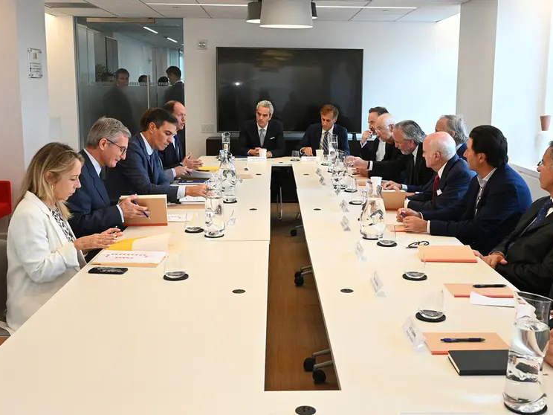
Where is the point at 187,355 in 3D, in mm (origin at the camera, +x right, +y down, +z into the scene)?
(-273, 456, 1964)

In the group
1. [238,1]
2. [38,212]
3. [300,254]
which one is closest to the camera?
[38,212]

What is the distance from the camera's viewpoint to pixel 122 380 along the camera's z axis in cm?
181

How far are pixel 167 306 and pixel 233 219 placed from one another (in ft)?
5.17

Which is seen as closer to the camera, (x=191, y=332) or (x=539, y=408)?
(x=539, y=408)

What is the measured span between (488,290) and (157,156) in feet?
11.3

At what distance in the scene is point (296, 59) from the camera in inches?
391

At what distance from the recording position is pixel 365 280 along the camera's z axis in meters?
2.75

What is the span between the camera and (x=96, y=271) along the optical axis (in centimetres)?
285

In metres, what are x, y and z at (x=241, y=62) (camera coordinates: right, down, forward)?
(-0.53, -2.24, 9.87)

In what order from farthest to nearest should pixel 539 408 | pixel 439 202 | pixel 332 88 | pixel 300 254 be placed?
1. pixel 332 88
2. pixel 300 254
3. pixel 439 202
4. pixel 539 408

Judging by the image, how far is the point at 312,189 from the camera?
5.32 metres

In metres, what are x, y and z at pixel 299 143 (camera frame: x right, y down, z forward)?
(0.34, -0.97, 9.57)

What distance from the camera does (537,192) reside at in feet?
21.7

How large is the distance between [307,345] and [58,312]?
6.82ft

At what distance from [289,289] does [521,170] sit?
3235mm

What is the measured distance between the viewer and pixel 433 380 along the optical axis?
1.80m

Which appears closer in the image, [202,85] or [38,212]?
[38,212]

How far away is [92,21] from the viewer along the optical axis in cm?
1048

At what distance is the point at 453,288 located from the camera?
2637 millimetres

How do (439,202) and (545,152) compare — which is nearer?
(545,152)

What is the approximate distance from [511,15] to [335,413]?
6.49 m

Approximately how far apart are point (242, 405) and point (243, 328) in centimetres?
54
